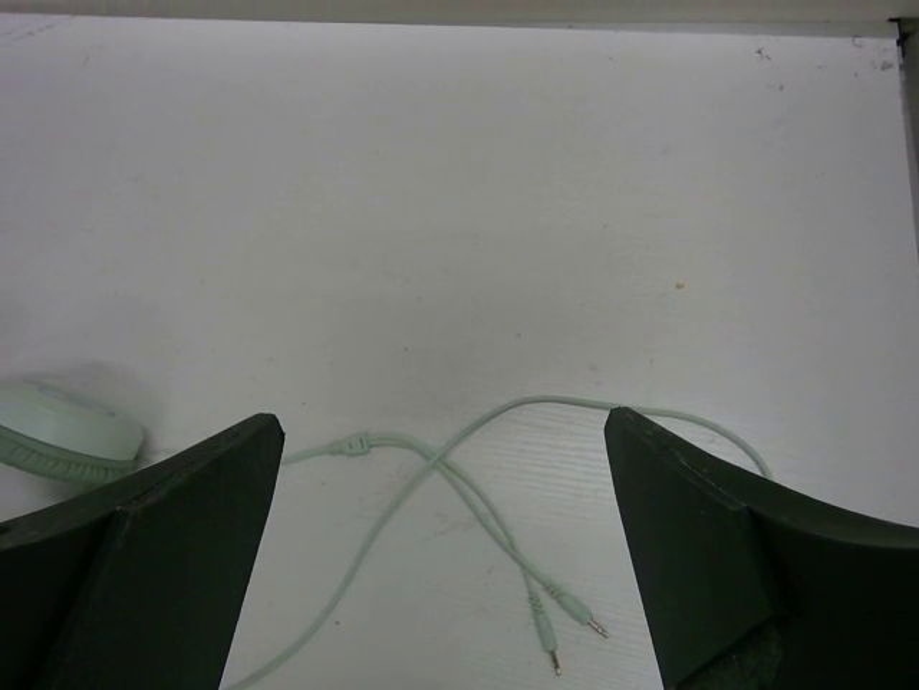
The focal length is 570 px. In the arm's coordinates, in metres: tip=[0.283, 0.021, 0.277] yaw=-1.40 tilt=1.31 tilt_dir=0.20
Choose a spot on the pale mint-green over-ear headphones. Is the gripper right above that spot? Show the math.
Pale mint-green over-ear headphones: at (59, 434)
Spot straight below the gripper: (503, 537)
Error right in the image ≈ -0.282 m
Error up in the image ≈ 0.060 m
Image right, in the arm's axes = (cos(yaw), sin(yaw)) = (cos(-1.40), sin(-1.40)) = (0.170, -0.985)
Image up, in the arm's axes = (-sin(yaw), cos(yaw)) = (0.985, 0.170)
Move = error right × image right + error up × image up = -0.282 × (0.170, -0.985) + 0.060 × (0.985, 0.170) = (0.011, 0.288) m
Target = tip + move = (0.283, 0.021) + (0.011, 0.288) = (0.294, 0.309) m
Length of the move = √(0.011² + 0.288²) = 0.288 m
Lined up (within 0.02 m)? 0.288 ≥ 0.02, so no
